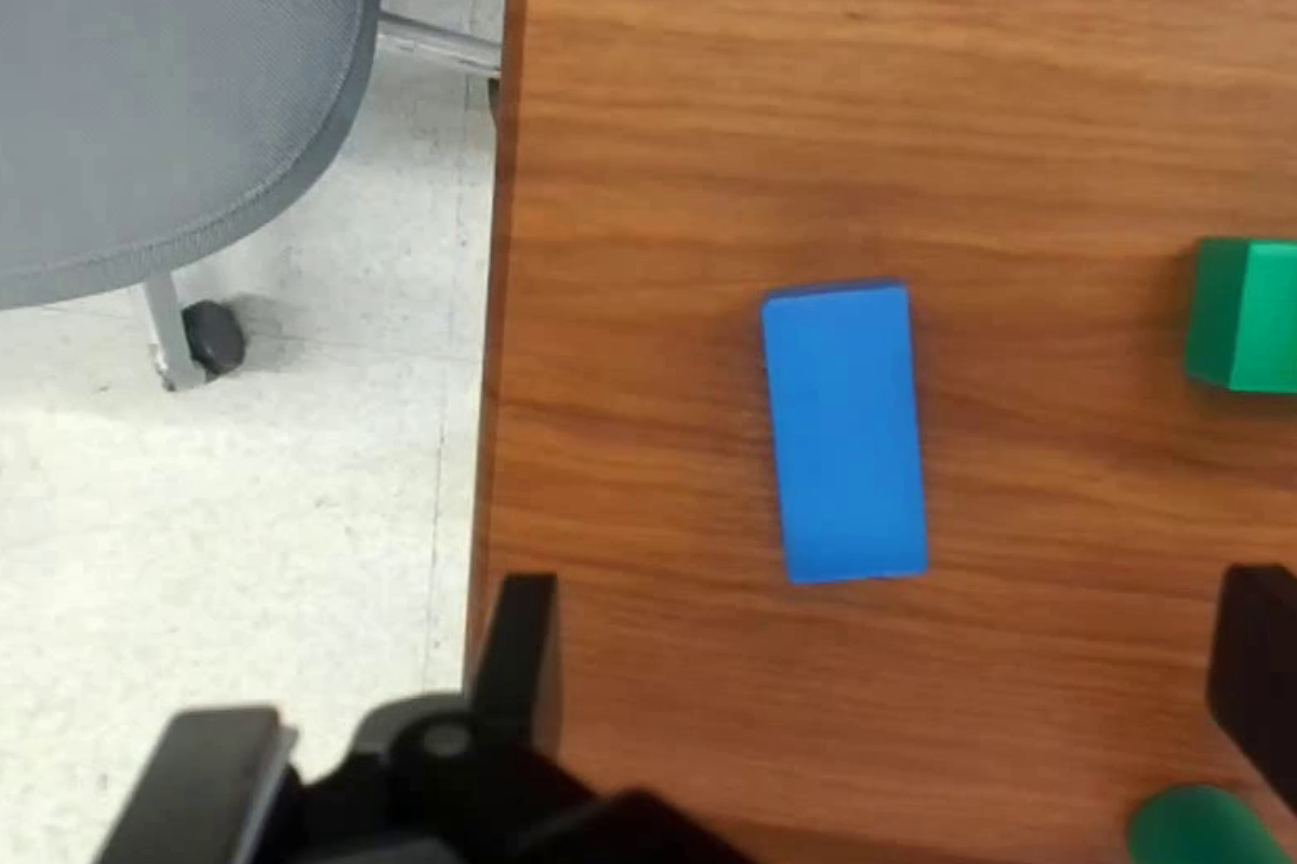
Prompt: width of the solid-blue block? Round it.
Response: 1 in

